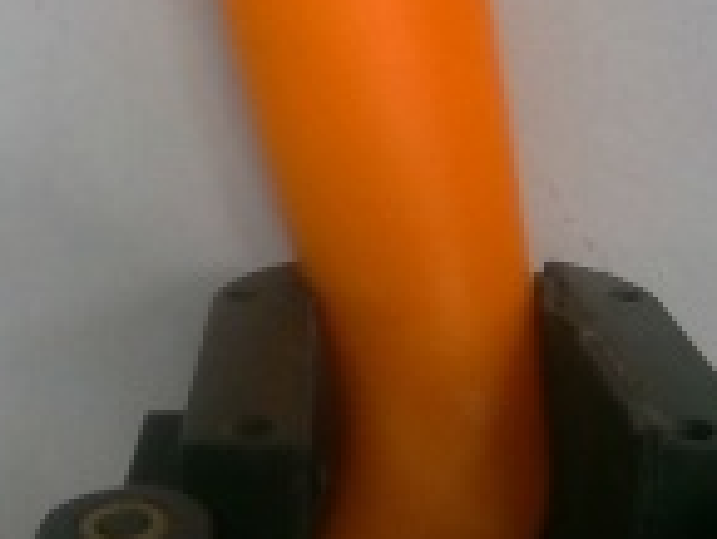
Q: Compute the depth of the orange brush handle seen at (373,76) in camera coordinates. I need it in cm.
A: 8.4
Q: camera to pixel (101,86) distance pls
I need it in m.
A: 0.110
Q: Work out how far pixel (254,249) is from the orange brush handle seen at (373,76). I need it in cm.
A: 3.1
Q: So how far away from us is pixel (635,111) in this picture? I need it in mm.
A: 110
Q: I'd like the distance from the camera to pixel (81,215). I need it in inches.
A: 4.3
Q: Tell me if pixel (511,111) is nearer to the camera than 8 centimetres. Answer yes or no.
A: no
